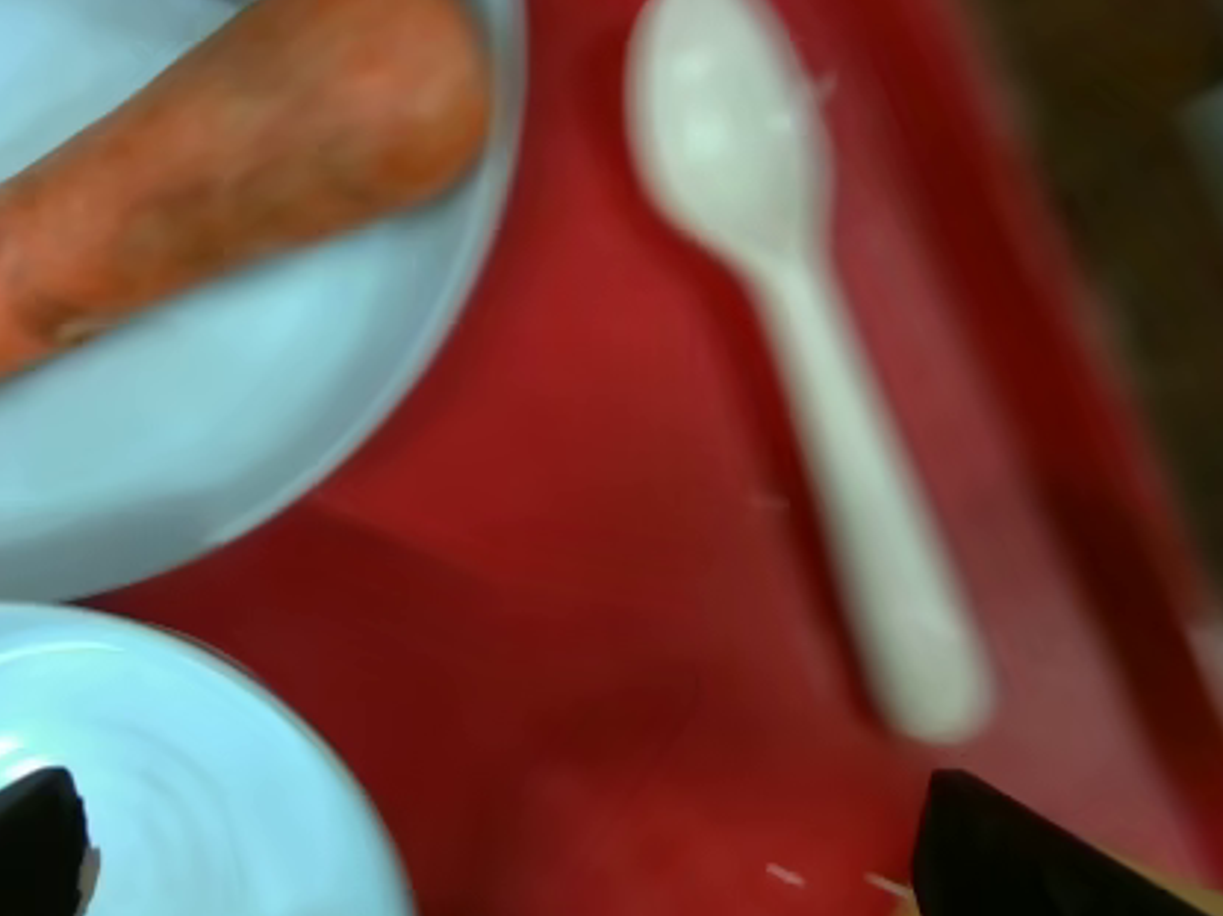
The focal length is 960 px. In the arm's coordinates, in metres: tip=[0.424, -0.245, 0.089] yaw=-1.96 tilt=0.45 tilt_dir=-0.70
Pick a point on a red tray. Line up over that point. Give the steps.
Red tray: at (537, 614)
Spot straight below the gripper: (435, 641)
Offset right in the picture ≈ 0.020 m
Offset up in the picture ≈ 0.005 m
Picture right, in the arm's axes = (cos(yaw), sin(yaw)) = (cos(-1.96), sin(-1.96)) = (-0.379, -0.925)
Picture up, in the arm's axes = (-sin(yaw), cos(yaw)) = (0.925, -0.379)
Move = offset right × picture right + offset up × picture up = 0.020 × (-0.379, -0.925) + 0.005 × (0.925, -0.379) = (-0.003, -0.020) m
New position = tip + move = (0.424, -0.245) + (-0.003, -0.020) = (0.421, -0.265) m
Distance to move = √((-0.003)² + (-0.020)²) = 0.02022 m
Lined up already (within 0.02 m)? 0.02022 ≥ 0.02, so no
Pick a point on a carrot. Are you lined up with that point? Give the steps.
Carrot: at (307, 125)
Spot straight below the gripper: (435, 641)
Offset right in the picture ≈ -0.021 m
Offset up in the picture ≈ 0.083 m
Picture right, in the arm's axes = (cos(yaw), sin(yaw)) = (cos(-1.96), sin(-1.96)) = (-0.379, -0.925)
Picture up, in the arm's axes = (-sin(yaw), cos(yaw)) = (0.925, -0.379)
Move = offset right × picture right + offset up × picture up = -0.021 × (-0.379, -0.925) + 0.083 × (0.925, -0.379) = (0.085, -0.012) m
New position = tip + move = (0.424, -0.245) + (0.085, -0.012) = (0.509, -0.257) m
Distance to move = √(0.085² + (-0.012)²) = 0.086 m
Lined up (within 0.02 m)? 0.086 ≥ 0.02, so no
